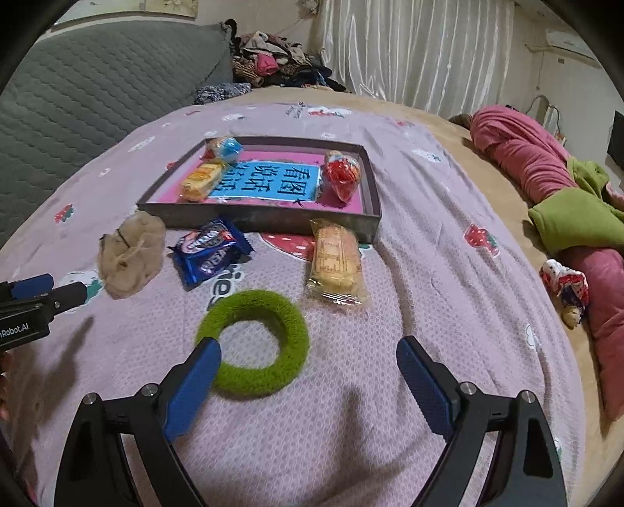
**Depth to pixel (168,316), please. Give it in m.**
Close to 0.173 m.

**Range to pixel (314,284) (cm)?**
About 17.8 cm.

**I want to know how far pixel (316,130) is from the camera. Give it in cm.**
48.6 cm from the camera.

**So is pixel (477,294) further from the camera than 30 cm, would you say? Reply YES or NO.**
NO

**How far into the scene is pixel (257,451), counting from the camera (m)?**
Looks like 0.111 m.

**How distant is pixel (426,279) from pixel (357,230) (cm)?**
It's about 8.9 cm.

